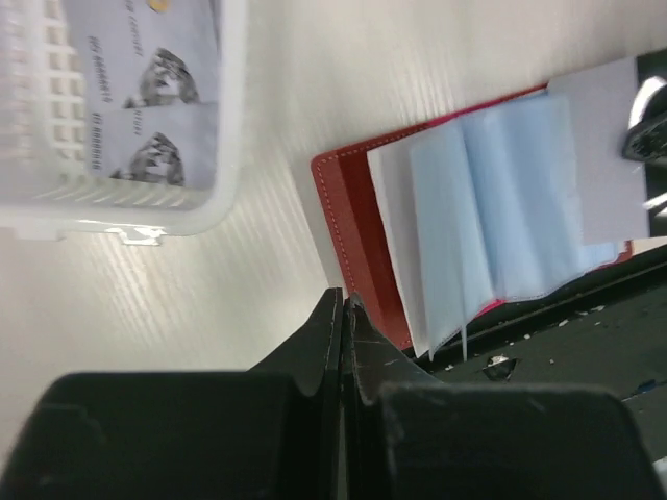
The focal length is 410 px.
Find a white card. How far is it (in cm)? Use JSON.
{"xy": [163, 145], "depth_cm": 17.7}
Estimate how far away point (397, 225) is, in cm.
19.5
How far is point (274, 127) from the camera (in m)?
0.185
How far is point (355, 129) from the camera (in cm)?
19.1
